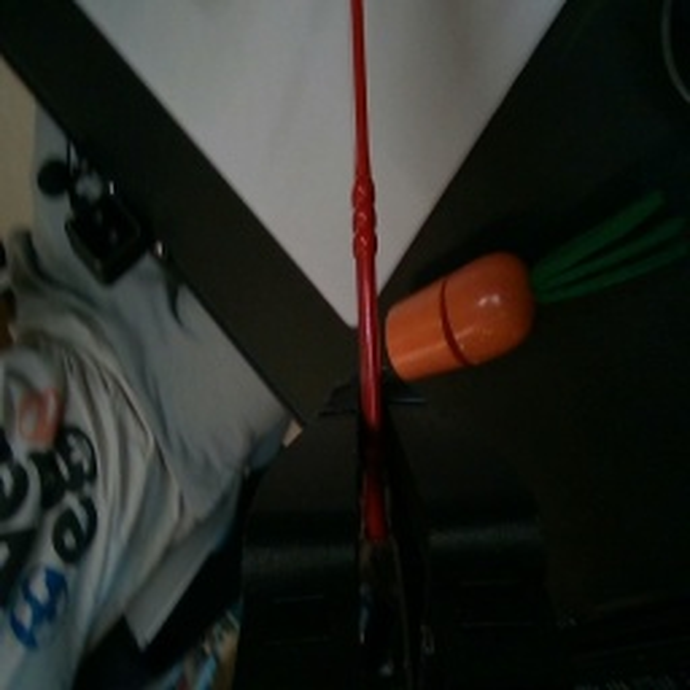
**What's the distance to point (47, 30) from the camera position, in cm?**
29.5 cm

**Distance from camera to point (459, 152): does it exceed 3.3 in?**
yes

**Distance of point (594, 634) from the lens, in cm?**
25.1 cm

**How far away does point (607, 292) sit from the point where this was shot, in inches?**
6.9 in

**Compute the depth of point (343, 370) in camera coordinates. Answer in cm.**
27.6 cm

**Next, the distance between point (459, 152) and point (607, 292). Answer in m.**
0.076 m

